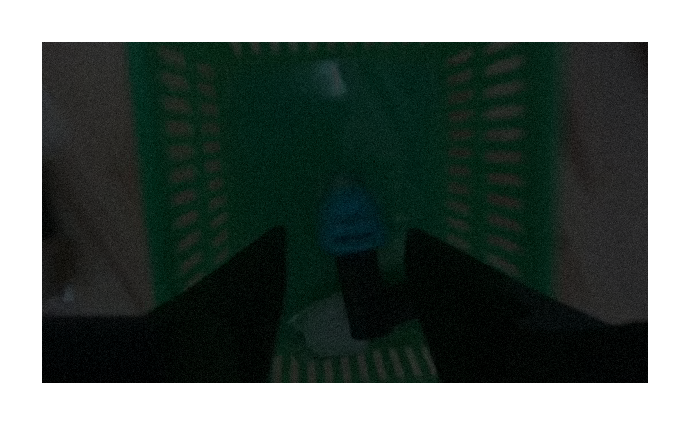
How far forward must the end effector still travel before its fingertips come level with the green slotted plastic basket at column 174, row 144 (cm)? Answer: About 1.0 centimetres.
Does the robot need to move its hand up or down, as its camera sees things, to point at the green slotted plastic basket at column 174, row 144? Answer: Up.
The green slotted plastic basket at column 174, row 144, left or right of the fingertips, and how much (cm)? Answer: Left: 5.1 centimetres.
